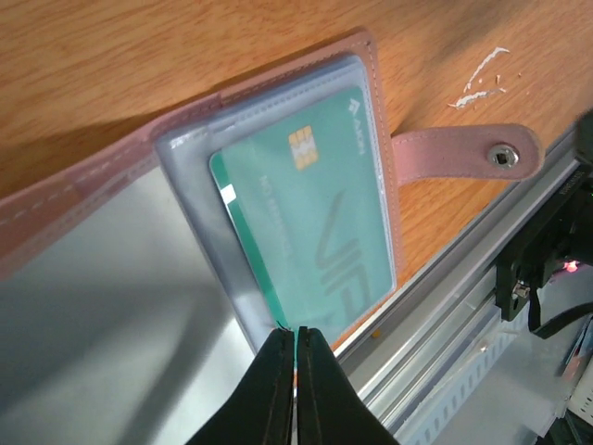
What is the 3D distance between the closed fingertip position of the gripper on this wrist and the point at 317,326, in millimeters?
39

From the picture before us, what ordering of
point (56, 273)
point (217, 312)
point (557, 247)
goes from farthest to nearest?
point (557, 247), point (217, 312), point (56, 273)

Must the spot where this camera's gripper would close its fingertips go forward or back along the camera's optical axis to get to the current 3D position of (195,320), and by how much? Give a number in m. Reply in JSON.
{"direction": "forward", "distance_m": 0.018}

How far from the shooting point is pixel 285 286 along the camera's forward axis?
0.384ft

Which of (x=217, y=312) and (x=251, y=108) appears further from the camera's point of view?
(x=217, y=312)

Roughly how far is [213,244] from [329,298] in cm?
5.3

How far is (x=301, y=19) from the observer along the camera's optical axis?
102 millimetres

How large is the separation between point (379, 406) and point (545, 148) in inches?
7.88

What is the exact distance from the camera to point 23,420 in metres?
0.091

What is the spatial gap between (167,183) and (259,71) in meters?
0.040

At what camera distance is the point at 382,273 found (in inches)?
5.81

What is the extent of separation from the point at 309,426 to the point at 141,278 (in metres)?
0.063

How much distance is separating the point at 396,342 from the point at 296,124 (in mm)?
151

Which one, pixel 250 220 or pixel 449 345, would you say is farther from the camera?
pixel 449 345

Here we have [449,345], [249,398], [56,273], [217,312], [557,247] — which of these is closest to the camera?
[249,398]

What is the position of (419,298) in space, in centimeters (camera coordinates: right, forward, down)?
(7.6, 21.9, 4.7)

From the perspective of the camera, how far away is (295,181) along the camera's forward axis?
10.6cm

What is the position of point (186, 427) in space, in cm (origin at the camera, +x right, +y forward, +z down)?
(-3.7, 12.5, 7.2)

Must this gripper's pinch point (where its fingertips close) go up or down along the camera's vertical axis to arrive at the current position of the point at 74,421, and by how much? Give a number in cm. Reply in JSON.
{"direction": "down", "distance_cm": 2.2}

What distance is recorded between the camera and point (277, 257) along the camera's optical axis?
111 millimetres

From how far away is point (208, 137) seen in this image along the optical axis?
0.087 metres

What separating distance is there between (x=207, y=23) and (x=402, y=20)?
0.242 feet

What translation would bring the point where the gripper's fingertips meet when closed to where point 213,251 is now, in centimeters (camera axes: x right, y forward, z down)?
(-2.3, 0.5, -2.5)

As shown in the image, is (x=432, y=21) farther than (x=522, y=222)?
No

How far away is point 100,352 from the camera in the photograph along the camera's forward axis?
98 millimetres

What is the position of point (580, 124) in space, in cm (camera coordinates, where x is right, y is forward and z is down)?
(8.7, 10.9, -2.9)

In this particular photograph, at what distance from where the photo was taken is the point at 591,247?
261mm
